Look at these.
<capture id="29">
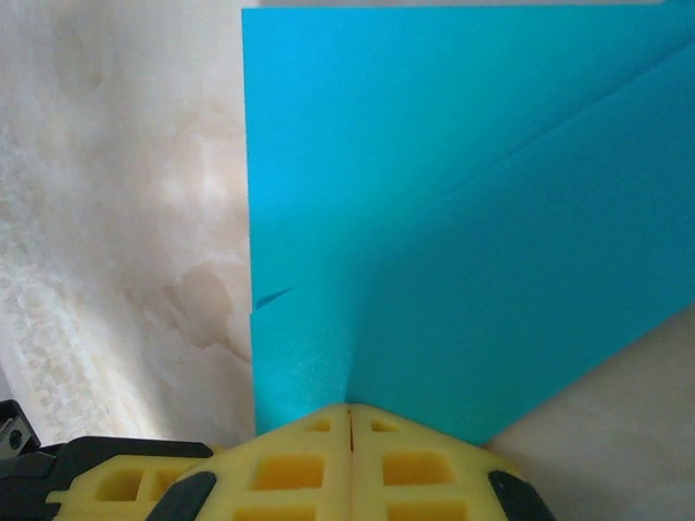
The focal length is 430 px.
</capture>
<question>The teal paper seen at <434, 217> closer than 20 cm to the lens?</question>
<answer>yes</answer>
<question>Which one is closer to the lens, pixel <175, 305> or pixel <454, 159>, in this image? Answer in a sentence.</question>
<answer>Of pixel <175, 305> and pixel <454, 159>, the shallower in depth is pixel <454, 159>.</answer>
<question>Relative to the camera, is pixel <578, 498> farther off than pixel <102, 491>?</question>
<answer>no</answer>
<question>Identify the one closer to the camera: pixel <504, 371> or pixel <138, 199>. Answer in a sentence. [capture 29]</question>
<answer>The nearer to the camera, of pixel <504, 371> and pixel <138, 199>, is pixel <504, 371>.</answer>
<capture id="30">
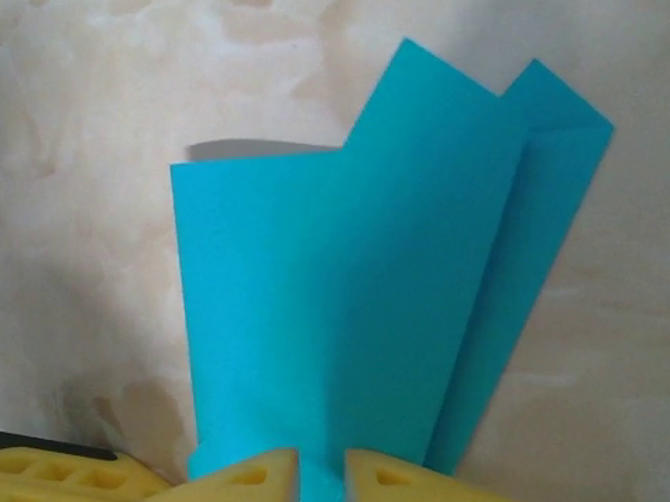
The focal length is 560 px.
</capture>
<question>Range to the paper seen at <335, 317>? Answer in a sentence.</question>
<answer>Seen from the camera, the paper seen at <335, 317> lies at a depth of 9.5 cm.</answer>
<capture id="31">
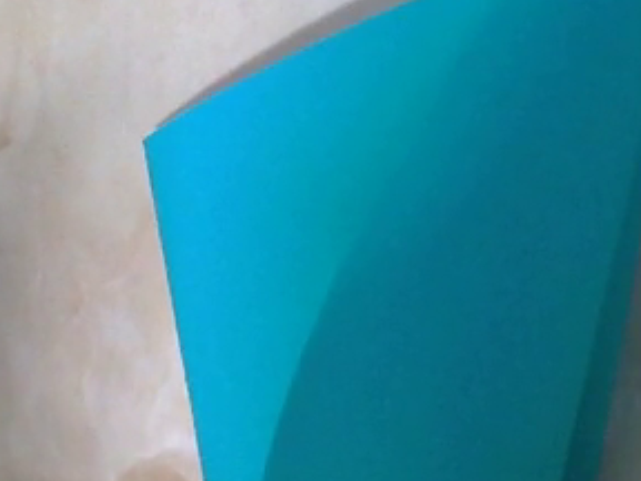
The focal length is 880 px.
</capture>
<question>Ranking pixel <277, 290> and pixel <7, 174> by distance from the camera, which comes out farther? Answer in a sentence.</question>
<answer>Of pixel <277, 290> and pixel <7, 174>, the camera is farther from pixel <7, 174>.</answer>
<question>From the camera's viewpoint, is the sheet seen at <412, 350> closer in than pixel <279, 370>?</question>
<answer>yes</answer>
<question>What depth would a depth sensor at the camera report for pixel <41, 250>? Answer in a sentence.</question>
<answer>The camera sees pixel <41, 250> at a depth of 15.9 cm.</answer>
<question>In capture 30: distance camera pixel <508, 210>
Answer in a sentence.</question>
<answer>Along the camera's viewing axis, pixel <508, 210> is 7.9 cm out.</answer>
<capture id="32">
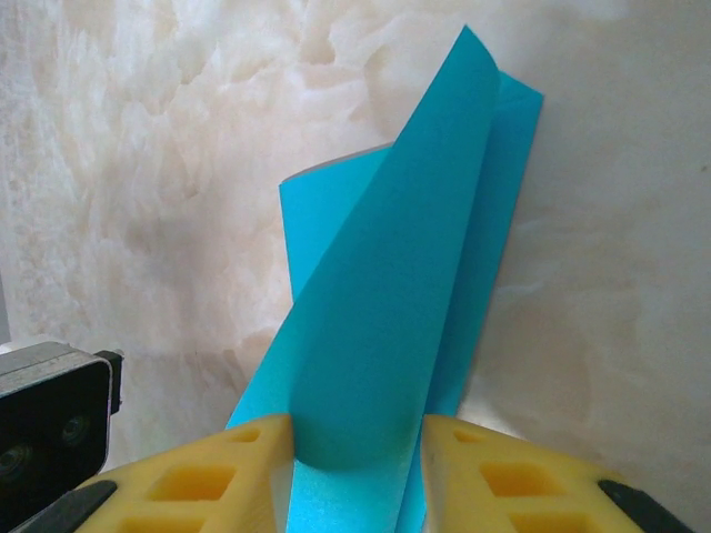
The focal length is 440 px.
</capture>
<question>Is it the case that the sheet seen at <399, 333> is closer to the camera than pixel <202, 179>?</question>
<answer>yes</answer>
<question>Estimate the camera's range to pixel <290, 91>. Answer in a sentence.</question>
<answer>The z-distance from the camera to pixel <290, 91> is 13.3 cm.</answer>
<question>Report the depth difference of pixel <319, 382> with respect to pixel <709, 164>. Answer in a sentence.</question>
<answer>The difference in camera distance, pixel <319, 382> minus pixel <709, 164>, is 2.0 cm.</answer>
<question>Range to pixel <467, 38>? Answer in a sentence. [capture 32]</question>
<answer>In camera coordinates, pixel <467, 38> has a depth of 8.0 cm.</answer>
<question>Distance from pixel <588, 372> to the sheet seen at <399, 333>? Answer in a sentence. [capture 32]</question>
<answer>The segment joining the sheet seen at <399, 333> and pixel <588, 372> has a length of 3.7 cm.</answer>
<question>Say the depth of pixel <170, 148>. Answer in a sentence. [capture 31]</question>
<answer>The distance from the camera to pixel <170, 148> is 12.4 cm.</answer>
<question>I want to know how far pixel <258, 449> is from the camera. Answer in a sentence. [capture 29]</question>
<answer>The camera sees pixel <258, 449> at a depth of 7.0 cm.</answer>
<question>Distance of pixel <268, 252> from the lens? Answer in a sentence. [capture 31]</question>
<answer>The range from the camera to pixel <268, 252> is 10.7 cm.</answer>
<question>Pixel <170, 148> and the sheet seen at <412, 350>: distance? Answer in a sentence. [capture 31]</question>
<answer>The vector from pixel <170, 148> to the sheet seen at <412, 350> has a length of 6.0 cm.</answer>
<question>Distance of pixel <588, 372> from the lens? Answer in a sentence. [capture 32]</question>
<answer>Pixel <588, 372> sits 8.4 cm from the camera.</answer>
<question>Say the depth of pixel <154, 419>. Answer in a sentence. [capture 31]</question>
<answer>The camera is separated from pixel <154, 419> by 13.8 cm.</answer>
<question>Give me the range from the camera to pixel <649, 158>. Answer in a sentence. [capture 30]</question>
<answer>Along the camera's viewing axis, pixel <649, 158> is 6.9 cm out.</answer>
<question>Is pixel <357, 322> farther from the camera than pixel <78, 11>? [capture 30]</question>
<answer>no</answer>
